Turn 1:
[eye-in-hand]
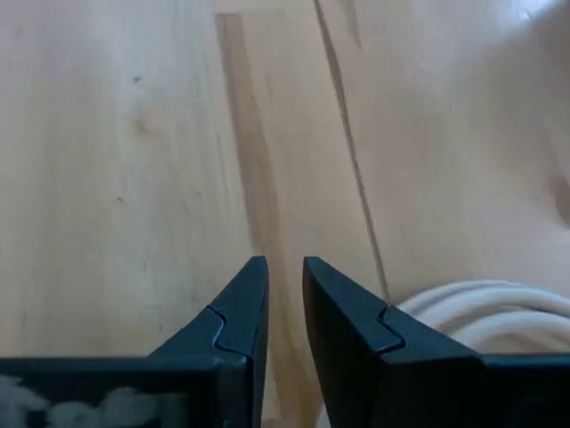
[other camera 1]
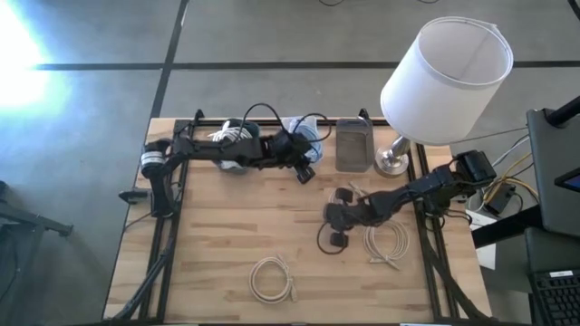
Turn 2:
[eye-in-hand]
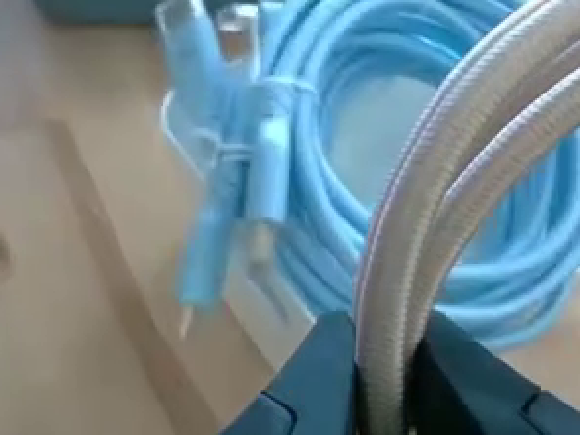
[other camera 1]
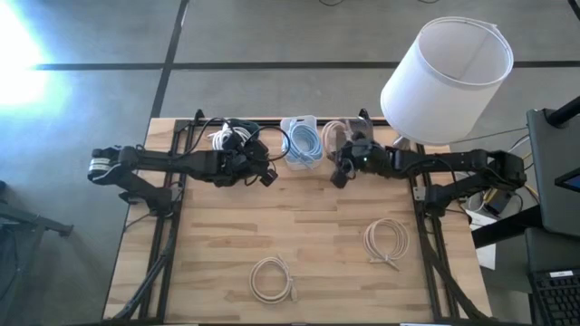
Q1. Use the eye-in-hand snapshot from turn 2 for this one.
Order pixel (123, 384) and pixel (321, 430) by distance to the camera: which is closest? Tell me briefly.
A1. Pixel (321, 430) is nearer the lens.

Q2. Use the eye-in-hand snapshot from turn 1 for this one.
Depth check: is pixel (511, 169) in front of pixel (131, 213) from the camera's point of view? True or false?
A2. False

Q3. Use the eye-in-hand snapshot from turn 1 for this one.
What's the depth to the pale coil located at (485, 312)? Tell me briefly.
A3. 14.0cm from the camera.

